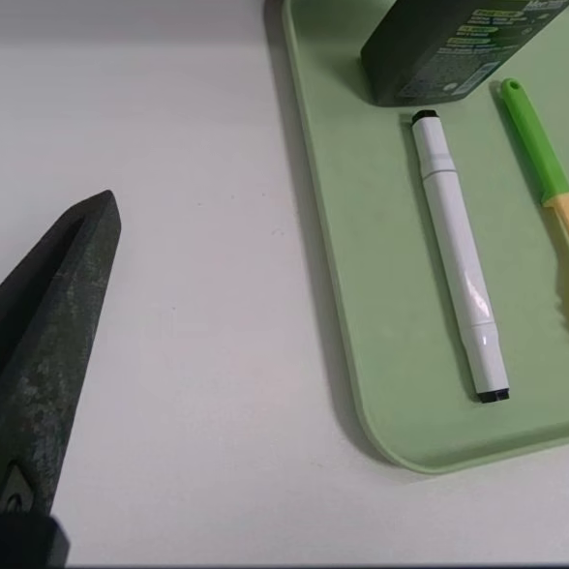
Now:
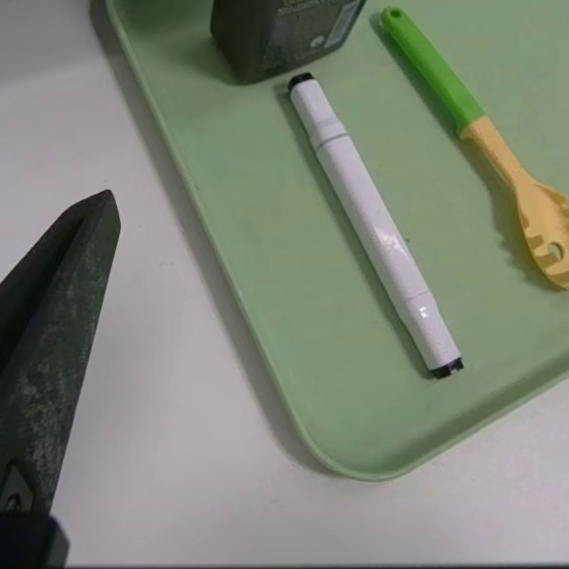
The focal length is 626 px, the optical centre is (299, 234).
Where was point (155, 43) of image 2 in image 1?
[311, 48]
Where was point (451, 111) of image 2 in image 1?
[542, 180]
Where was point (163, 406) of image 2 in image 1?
[246, 352]
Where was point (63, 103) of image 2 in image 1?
[224, 73]
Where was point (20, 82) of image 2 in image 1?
[194, 46]
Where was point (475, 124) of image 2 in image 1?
[561, 197]
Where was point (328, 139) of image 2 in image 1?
[439, 170]
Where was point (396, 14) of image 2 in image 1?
[514, 85]
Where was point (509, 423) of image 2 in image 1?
[532, 463]
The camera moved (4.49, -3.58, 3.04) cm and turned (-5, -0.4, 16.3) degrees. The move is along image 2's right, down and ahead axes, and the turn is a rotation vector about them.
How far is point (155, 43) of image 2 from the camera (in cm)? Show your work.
In image 1: (311, 48)
Lens distortion: small
Without the rotation = (311, 48) rotated by (5, 0.4, -16.3) degrees = (254, -9)
Shift in x = 254 - 155 = 99 px
Pixels from centre = 254 - 299 = -45 px
Depth = (focal length * move right - pixels from centre * move ahead) / shift = (626 * 4.49 - (-45) * 3.04) / 99 = (2810.74 - (-136.8)) / 99 = 2947.54 / 99 = 29.8 cm
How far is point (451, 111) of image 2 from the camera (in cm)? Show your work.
In image 1: (542, 180)
Lens distortion: small
Without the rotation = (542, 180) rotated by (5, 0.4, -16.3) degrees = (518, 57)
Shift in x = 518 - 451 = 67 px
Pixels from centre = 518 - 299 = 219 px
Depth = (focal length * move right - pixels from centre * move ahead) / shift = (626 * 4.49 - 219 * 3.04) / 67 = (2810.74 - 665.76) / 67 = 2144.98 / 67 = 32.0 cm
